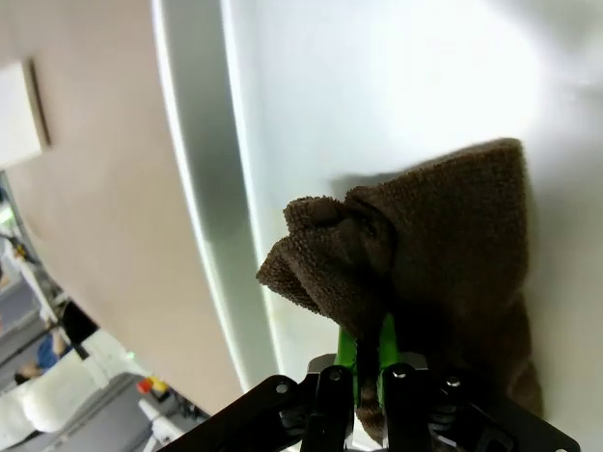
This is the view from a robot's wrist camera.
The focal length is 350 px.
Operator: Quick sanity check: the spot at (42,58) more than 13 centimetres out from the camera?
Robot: yes
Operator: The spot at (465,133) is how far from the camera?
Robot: about 10.3 centimetres
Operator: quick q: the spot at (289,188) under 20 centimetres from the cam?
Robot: yes
